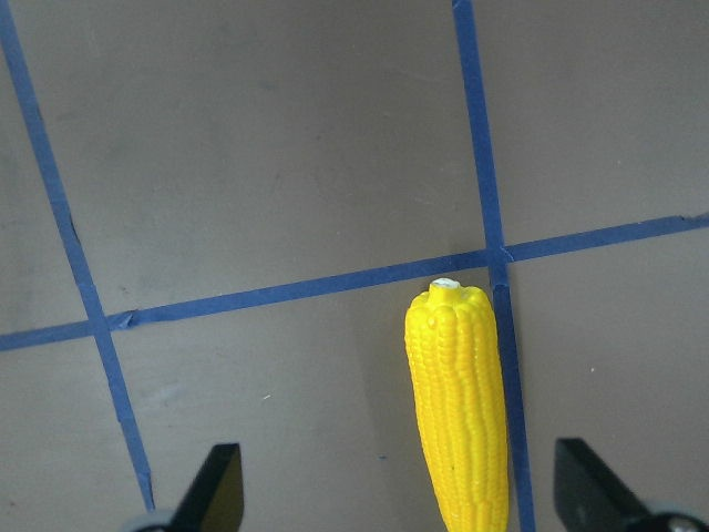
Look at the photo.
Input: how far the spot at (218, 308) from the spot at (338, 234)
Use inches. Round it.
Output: My estimate is 3 in.
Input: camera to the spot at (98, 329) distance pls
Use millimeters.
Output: 305 mm, roughly.
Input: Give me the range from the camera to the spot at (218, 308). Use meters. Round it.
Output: The depth is 0.30 m.
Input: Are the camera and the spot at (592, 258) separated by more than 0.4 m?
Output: No
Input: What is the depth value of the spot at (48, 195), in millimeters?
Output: About 287 mm.
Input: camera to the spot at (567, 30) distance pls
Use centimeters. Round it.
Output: The depth is 26 cm.
